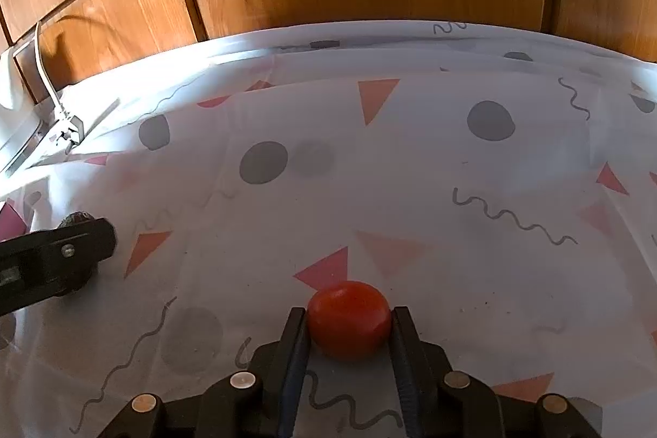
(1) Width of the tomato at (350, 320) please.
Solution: approximately 2.8 cm
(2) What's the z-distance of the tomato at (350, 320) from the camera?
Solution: approximately 10.6 cm
